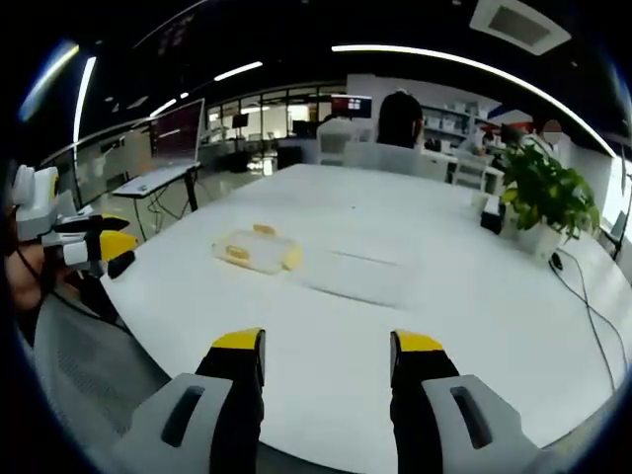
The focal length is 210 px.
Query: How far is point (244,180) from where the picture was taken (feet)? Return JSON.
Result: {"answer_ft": 13.2}
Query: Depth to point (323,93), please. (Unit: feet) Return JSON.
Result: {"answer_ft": 16.1}
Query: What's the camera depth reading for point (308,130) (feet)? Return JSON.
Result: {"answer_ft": 16.4}
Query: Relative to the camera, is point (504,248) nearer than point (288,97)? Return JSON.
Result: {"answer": true}
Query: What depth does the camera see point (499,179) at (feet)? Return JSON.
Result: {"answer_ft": 7.0}
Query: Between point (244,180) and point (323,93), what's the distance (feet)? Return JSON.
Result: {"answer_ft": 11.4}
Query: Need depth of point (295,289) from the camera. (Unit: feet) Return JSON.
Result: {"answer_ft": 1.1}
